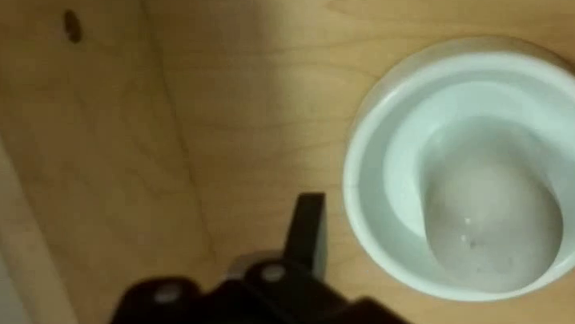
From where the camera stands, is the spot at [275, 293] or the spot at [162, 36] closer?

The nearer one is the spot at [275, 293].

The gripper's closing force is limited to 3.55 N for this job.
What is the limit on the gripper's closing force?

The closing force is limited to 3.55 N.

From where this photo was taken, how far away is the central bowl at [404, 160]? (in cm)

Roughly 21cm.

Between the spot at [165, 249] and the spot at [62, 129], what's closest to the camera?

Going with the spot at [62, 129].

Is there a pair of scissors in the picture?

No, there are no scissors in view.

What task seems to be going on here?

Picking up or placing a rounded object

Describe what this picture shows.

A white bowl holding a smooth, rounded, pale object sits on a light wooden surface, with part of a dark gripper at the bottom edge.

